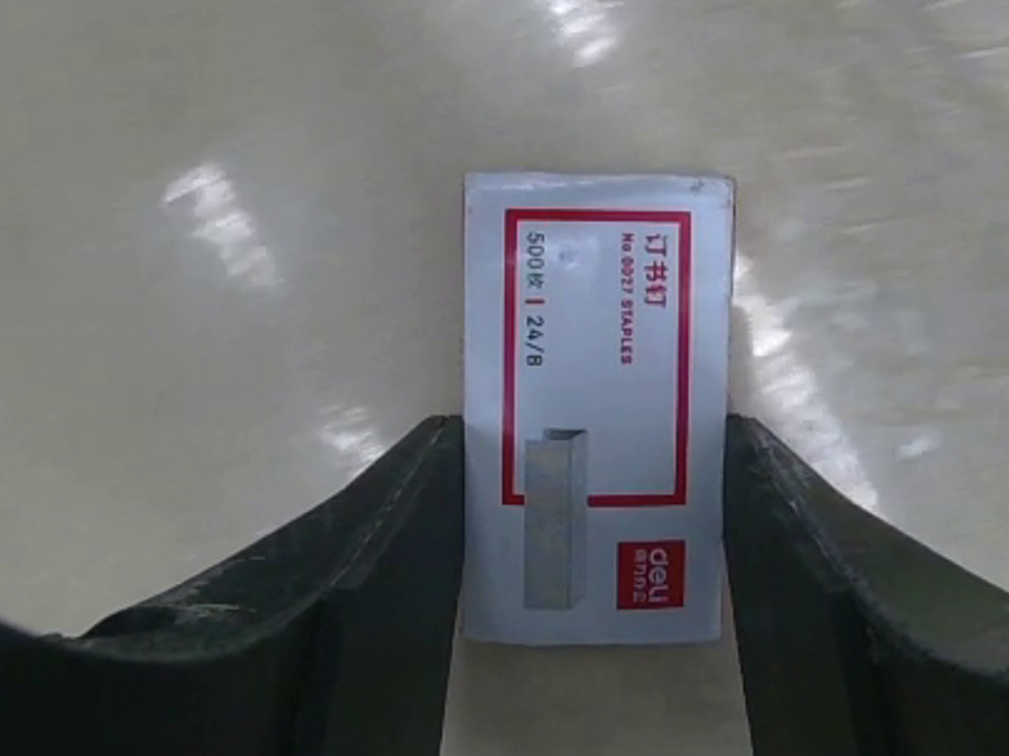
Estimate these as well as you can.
Prompt: will need to grip the white box at [597, 292], how wide is it
Response: roughly 3.7 cm

Prompt: Determine the length of the white box at [597, 292].
Response: I'd put the white box at [597, 292] at 6.6 cm.

